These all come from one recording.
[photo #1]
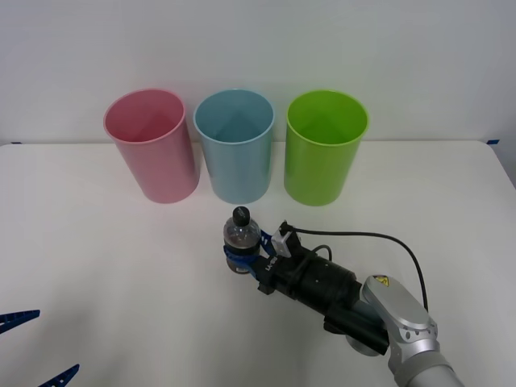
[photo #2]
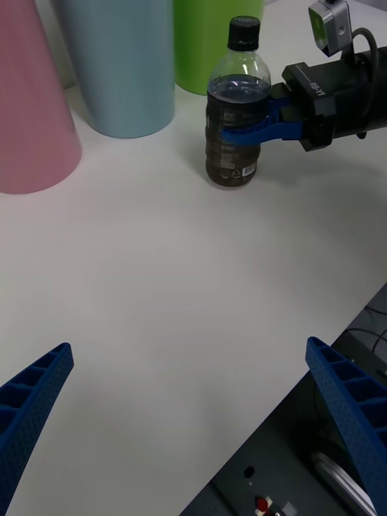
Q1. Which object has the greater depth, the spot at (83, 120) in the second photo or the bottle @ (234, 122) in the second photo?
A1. spot at (83, 120) in the second photo

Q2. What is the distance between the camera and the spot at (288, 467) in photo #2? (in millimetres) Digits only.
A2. 780

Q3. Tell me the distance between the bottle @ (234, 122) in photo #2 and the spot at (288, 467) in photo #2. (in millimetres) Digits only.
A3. 817

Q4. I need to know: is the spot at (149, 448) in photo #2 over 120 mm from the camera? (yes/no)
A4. yes

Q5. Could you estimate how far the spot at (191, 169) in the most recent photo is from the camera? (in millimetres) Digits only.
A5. 459

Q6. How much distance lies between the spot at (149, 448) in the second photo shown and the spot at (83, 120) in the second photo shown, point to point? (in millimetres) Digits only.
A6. 491

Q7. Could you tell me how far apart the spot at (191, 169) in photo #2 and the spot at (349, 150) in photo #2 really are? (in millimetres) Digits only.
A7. 242

